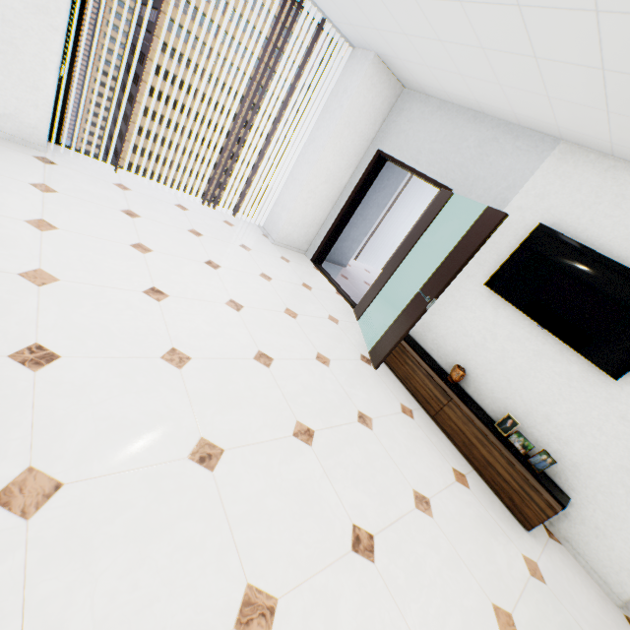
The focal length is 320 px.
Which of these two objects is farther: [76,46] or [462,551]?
[76,46]

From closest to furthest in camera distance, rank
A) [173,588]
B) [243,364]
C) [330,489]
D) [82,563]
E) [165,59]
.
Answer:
[82,563]
[173,588]
[330,489]
[243,364]
[165,59]

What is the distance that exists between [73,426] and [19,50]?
12.6 ft

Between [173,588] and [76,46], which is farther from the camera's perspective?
[76,46]

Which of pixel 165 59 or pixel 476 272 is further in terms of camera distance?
pixel 165 59

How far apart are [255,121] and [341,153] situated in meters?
73.4

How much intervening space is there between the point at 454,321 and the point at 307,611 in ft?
10.7

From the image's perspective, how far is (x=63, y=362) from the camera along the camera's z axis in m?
1.76

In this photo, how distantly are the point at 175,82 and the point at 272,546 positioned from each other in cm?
7306

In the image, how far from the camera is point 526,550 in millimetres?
2592

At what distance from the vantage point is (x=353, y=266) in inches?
288

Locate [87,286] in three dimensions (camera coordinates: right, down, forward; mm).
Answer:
(-1672, -206, 2311)

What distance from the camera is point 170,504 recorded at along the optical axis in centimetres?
149

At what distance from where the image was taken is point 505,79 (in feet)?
9.51

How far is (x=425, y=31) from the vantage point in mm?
2980

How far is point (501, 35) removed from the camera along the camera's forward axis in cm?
240

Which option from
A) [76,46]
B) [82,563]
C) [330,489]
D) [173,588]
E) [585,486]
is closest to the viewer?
[82,563]

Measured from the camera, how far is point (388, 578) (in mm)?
1773

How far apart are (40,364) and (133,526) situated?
39.2 inches

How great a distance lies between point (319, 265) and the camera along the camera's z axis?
5.88m

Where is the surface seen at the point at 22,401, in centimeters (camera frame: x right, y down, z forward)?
(-140, 41, 150)

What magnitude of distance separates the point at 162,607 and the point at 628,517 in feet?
11.8

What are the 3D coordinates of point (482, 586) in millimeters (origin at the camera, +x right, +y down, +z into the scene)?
(1107, 1789, 2078)
